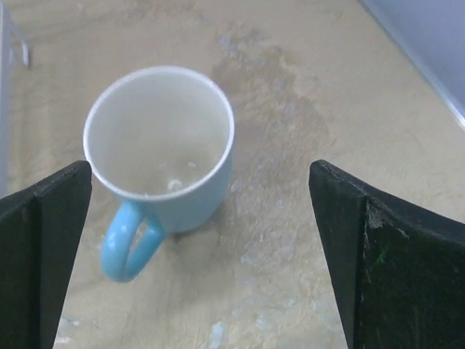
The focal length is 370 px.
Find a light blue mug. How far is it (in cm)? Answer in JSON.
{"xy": [157, 134], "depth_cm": 25.9}
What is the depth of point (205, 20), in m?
0.385
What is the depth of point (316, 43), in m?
0.360
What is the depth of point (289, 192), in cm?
28.2
